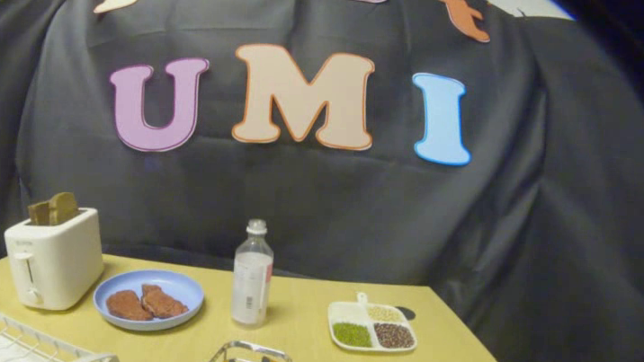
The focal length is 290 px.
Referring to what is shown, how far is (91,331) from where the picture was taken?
29.3 cm

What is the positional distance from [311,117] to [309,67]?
0.547 ft

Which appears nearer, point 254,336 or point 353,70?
point 254,336

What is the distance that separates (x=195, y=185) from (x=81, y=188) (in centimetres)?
38.7

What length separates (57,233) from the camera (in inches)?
12.78

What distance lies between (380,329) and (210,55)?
2.794 feet

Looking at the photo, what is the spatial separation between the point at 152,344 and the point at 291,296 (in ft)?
0.972

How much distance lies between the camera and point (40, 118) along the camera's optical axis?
0.644 m

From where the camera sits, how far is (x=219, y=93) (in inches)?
28.60

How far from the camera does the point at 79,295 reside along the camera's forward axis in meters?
0.360

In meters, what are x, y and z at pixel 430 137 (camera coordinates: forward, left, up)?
(0.786, -0.306, 0.151)

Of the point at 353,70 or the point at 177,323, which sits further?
the point at 353,70

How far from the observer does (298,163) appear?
0.752 m

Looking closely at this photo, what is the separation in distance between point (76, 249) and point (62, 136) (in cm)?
56.9

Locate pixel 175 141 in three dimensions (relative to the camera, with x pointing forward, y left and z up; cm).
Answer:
(71.5, 37.5, 13.8)

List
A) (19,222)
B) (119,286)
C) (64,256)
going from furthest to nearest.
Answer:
(19,222) > (119,286) > (64,256)

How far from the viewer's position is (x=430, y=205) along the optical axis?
779 millimetres

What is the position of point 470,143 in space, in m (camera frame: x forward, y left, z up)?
(0.798, -0.447, 0.154)

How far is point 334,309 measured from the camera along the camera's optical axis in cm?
49.0

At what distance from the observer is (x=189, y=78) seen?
71.5 cm

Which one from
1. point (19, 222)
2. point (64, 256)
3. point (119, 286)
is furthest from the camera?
point (19, 222)

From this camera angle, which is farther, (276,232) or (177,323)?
(276,232)

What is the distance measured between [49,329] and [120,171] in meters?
0.552
